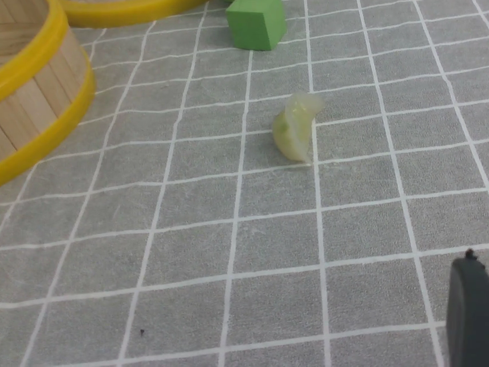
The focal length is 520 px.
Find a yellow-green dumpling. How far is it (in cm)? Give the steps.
Location: (295, 127)
Edges: (272, 121), (312, 129)
Apparent size = √((312 - 272)² + (129 - 121)²) = 41 px
True size ≈ 2.7 cm
Distance from the camera = focal length × true size / apparent size = 520 × 2.7 / 41 = 34.2 cm
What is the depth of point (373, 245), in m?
0.28
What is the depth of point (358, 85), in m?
0.38
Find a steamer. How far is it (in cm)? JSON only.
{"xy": [19, 103], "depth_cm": 33.9}
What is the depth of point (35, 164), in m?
0.36
